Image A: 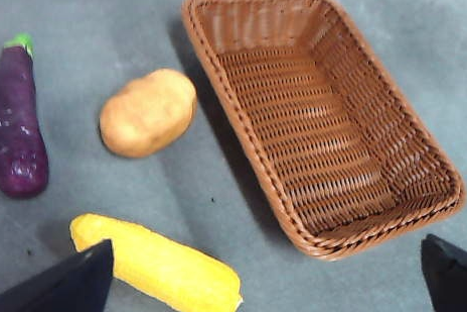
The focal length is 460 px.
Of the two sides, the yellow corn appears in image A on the left.
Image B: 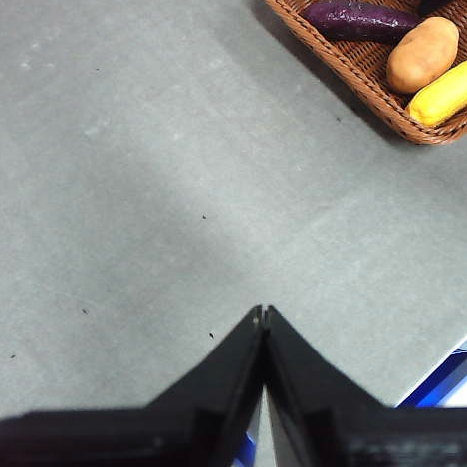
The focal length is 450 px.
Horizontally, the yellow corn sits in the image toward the right.
